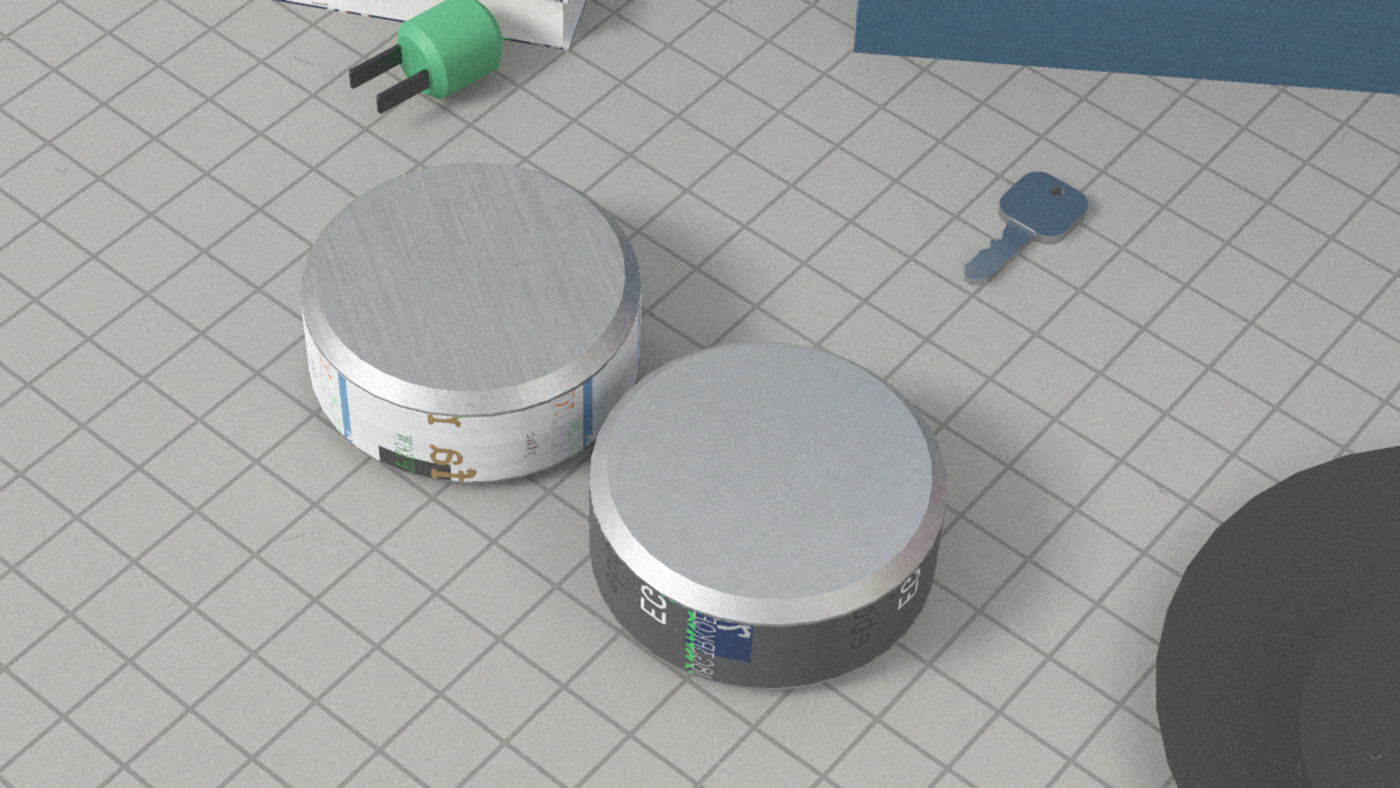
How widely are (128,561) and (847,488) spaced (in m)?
0.176

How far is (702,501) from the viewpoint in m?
0.632

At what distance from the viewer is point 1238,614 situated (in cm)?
64.4

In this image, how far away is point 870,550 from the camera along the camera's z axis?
625mm

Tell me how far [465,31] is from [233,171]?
0.075 metres

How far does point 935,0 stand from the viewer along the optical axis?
765 mm

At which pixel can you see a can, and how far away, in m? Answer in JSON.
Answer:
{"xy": [765, 514], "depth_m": 0.630}

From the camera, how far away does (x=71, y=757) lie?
623 mm

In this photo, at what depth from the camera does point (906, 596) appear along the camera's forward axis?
0.633m

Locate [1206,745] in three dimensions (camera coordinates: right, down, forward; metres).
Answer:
(0.116, 0.080, 0.618)

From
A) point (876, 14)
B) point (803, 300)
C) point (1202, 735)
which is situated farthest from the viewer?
point (876, 14)

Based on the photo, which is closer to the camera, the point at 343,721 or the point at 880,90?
the point at 343,721

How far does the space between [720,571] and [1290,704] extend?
0.139 m

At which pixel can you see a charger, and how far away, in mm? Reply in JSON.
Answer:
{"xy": [436, 53], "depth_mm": 747}

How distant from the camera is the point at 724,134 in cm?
75.9

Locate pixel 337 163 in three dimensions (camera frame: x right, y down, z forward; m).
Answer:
(-0.100, -0.064, 0.747)

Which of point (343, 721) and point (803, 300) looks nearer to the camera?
point (343, 721)

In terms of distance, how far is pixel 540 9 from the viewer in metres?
0.771

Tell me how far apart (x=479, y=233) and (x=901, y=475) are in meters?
0.128
